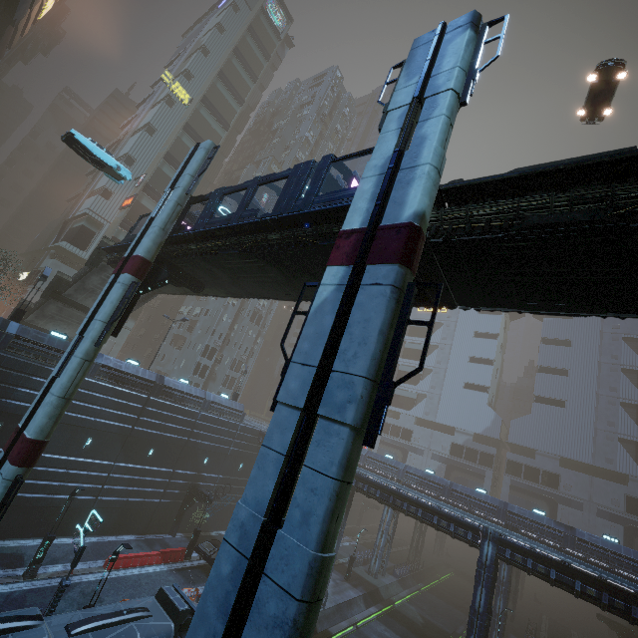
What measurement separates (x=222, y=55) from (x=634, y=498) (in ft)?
317

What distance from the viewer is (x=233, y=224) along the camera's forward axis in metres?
13.6

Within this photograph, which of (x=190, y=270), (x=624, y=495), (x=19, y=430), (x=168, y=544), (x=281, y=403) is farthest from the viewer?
(x=624, y=495)

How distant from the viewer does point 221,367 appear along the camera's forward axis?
177 feet

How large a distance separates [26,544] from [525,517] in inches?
1787

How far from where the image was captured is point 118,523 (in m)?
28.6

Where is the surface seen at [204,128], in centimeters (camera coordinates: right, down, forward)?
(-1791, -2996, 5006)

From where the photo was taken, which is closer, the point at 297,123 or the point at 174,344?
the point at 174,344

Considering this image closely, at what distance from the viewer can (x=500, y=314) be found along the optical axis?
71.2 metres

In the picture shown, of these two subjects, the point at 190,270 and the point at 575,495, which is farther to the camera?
the point at 575,495

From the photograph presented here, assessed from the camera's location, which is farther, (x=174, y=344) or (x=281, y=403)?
(x=174, y=344)

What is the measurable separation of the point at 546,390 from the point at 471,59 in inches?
2647

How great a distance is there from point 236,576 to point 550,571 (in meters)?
26.9

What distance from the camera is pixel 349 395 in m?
5.98

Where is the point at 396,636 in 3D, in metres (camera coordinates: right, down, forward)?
(7.54, 30.98, 31.12)

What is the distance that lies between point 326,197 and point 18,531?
32.1m

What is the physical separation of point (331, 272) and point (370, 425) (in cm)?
368

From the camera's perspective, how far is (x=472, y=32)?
9281mm

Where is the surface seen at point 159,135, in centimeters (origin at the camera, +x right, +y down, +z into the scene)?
(-2373, -2728, 4731)

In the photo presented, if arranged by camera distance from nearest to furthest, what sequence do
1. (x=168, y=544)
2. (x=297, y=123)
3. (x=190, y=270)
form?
(x=190, y=270)
(x=168, y=544)
(x=297, y=123)

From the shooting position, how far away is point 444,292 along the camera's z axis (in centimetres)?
1120

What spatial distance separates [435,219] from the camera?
863cm

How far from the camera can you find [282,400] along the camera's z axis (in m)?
6.79
